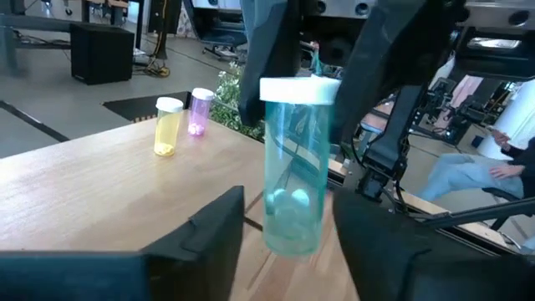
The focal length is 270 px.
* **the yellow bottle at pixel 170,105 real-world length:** 65 millimetres.
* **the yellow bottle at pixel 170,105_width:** 23 millimetres.
